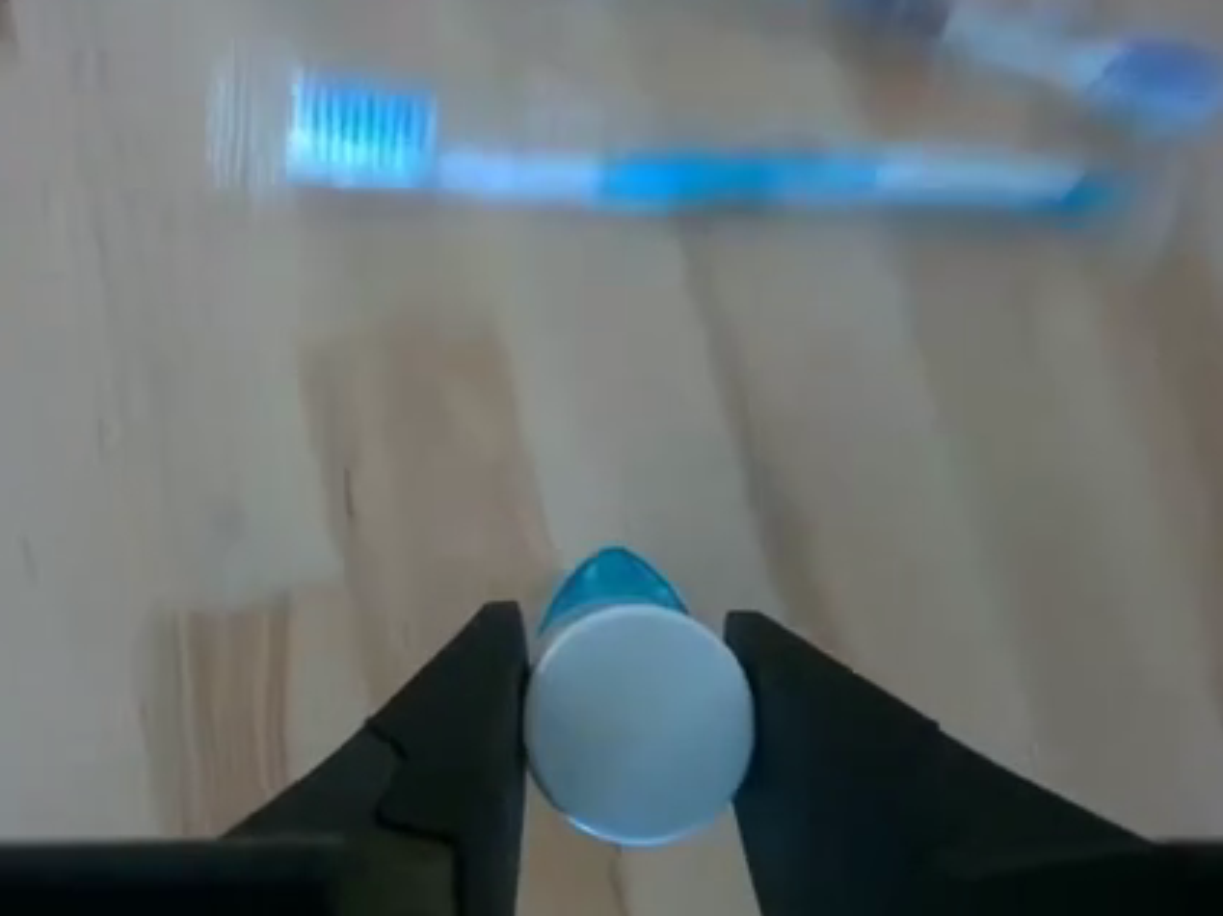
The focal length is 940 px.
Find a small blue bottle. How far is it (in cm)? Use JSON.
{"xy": [634, 723], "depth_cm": 8.6}
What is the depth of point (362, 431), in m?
0.19
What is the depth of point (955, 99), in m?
0.21
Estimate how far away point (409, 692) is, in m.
0.08
